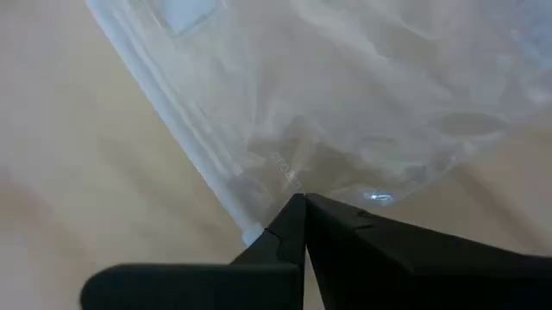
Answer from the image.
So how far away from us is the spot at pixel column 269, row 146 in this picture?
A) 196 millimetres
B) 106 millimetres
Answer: B) 106 millimetres
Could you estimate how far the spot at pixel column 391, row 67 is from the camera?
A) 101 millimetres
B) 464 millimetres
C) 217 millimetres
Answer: A) 101 millimetres
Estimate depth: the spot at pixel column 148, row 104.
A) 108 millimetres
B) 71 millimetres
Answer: A) 108 millimetres
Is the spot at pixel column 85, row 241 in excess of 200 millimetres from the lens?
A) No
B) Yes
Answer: A) No
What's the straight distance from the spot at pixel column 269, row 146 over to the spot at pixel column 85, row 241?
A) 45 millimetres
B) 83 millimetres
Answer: B) 83 millimetres
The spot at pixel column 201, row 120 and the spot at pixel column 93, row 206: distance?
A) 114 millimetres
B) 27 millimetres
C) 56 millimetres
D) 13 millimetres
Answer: C) 56 millimetres
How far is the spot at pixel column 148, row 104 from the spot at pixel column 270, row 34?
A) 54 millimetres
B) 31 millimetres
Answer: A) 54 millimetres
